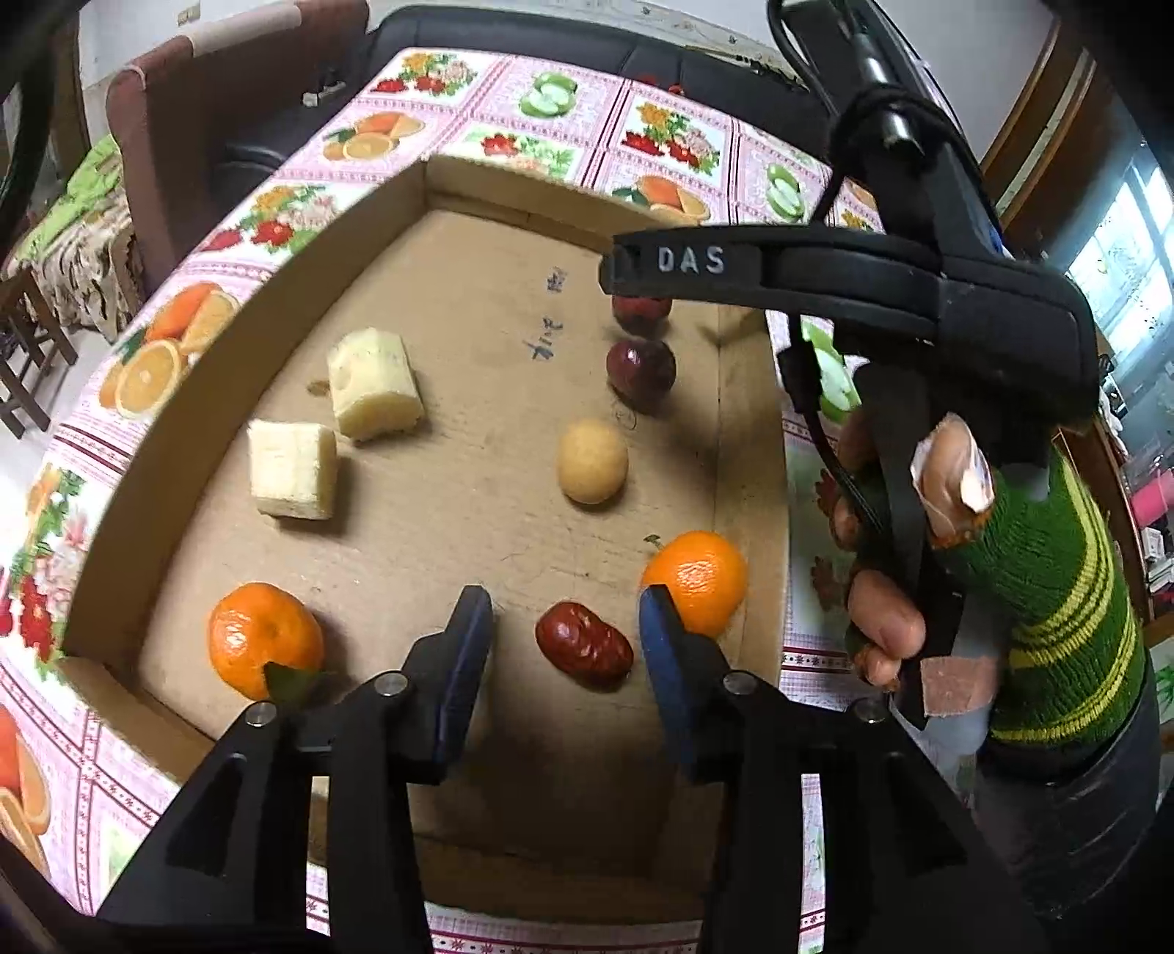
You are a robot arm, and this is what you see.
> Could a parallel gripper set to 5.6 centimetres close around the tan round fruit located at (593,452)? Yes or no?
yes
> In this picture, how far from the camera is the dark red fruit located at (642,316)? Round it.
21 centimetres
